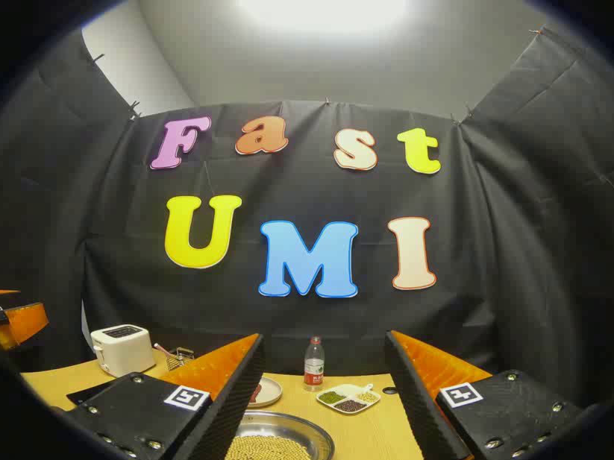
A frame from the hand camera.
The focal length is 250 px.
Who is nearer to the camera, the spot at pixel (492,104) or the plastic bottle at (312,363)?
Answer:
The plastic bottle at (312,363).
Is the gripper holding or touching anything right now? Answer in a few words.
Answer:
No, it's open and empty.
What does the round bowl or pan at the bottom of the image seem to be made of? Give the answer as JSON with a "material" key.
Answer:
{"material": "metal"}
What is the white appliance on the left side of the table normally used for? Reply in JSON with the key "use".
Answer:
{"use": "toasting bread"}
